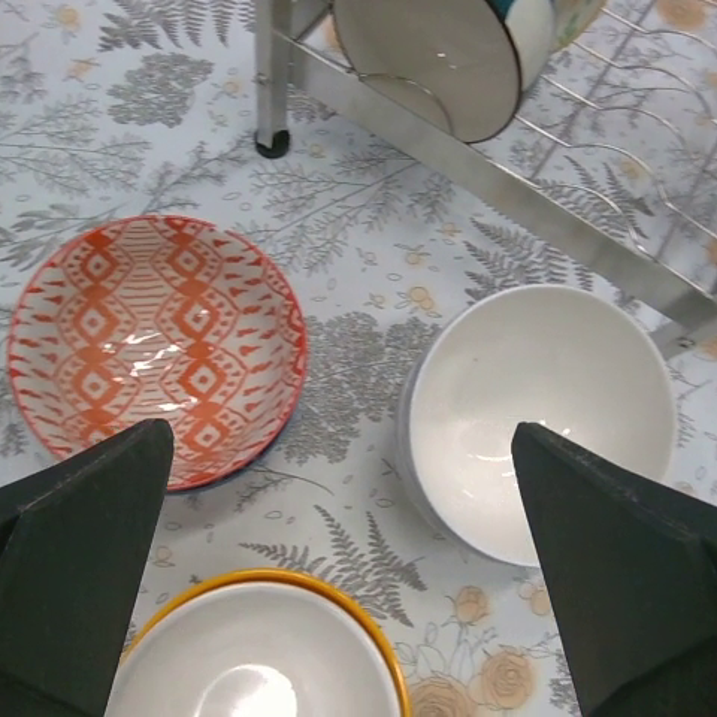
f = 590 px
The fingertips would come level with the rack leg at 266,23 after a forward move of 21.7 centimeters.
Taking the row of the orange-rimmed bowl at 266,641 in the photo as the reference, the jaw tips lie above it.
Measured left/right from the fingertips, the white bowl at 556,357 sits 10.0 centimeters to the right.
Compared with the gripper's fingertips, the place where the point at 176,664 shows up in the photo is lower.
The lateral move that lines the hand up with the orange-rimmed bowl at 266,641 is 3.4 centimeters to the left.
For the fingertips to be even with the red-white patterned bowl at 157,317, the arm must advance 11.5 centimeters.
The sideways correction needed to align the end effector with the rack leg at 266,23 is 3.8 centimeters to the left.
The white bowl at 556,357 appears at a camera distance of 27.7 centimeters.
